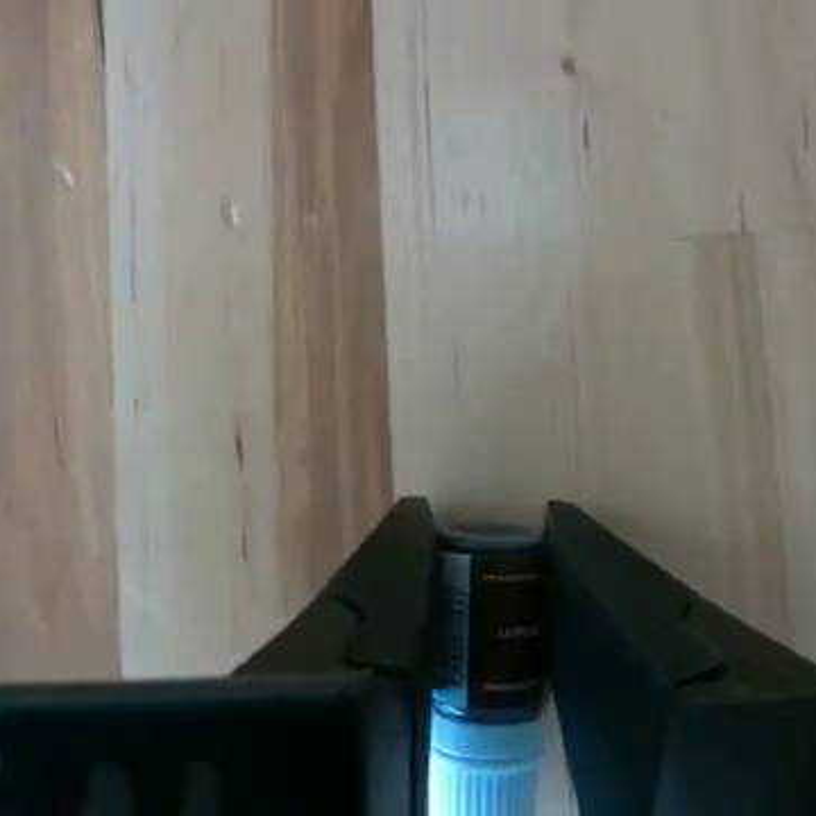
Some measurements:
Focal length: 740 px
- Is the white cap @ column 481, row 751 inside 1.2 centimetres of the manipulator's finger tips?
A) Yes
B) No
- B
